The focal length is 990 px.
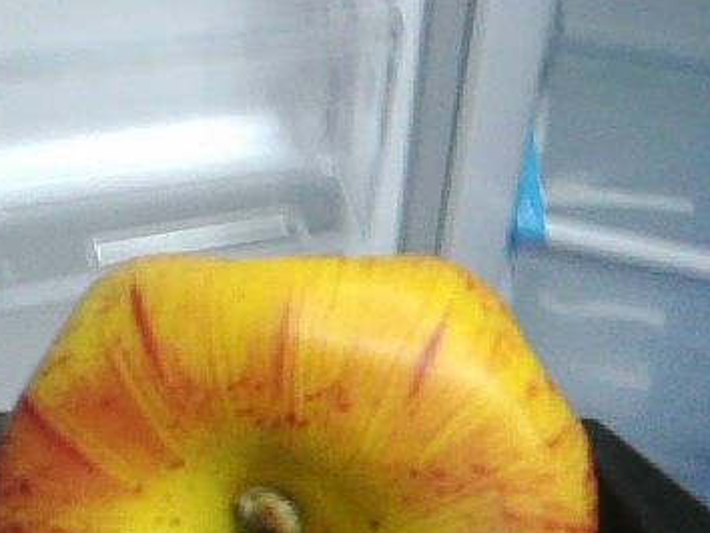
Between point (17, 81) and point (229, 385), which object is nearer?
point (229, 385)

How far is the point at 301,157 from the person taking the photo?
1.316 ft

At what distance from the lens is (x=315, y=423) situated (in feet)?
0.304

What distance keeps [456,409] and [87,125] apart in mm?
303

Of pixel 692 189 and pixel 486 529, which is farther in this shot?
pixel 692 189

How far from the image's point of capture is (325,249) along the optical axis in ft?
1.317

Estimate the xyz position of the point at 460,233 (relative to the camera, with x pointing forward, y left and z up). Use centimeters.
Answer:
(46.3, -4.8, 1.6)

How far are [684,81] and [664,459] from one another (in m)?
0.514

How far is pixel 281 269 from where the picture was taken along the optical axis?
0.327ft

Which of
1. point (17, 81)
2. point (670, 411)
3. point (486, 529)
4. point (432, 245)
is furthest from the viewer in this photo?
point (670, 411)

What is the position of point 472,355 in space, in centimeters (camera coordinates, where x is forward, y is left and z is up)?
(9.6, -1.1, -0.9)

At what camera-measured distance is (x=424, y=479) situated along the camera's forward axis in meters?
0.086

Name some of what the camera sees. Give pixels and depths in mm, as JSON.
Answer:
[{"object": "apple", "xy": [285, 453], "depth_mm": 93}]

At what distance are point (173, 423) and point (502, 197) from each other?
0.400m

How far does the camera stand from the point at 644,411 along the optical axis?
1.258m

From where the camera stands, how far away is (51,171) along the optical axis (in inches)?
15.07

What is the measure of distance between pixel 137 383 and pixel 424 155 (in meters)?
0.341

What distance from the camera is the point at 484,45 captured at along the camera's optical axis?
393 mm
